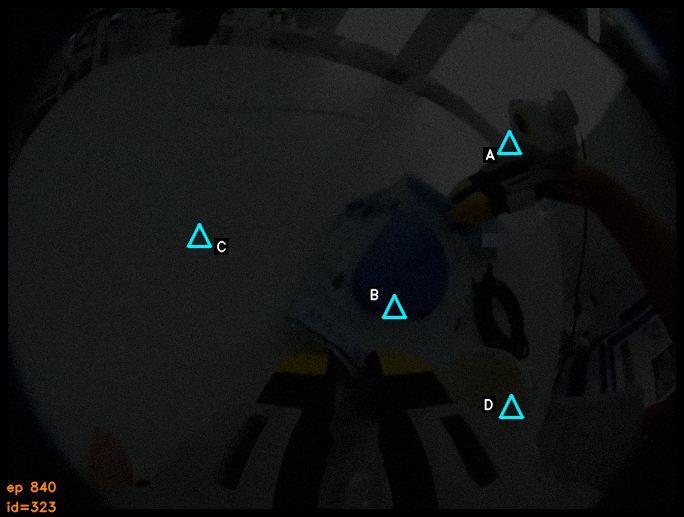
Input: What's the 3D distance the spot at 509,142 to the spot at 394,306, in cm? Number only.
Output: 242.5
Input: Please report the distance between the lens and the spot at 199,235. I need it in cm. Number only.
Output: 12.7
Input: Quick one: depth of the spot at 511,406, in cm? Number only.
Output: 7.8
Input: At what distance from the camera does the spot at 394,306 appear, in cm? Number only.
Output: 14.7
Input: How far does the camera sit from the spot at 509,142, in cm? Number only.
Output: 156.1
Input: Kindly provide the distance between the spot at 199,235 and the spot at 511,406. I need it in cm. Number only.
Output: 21.4
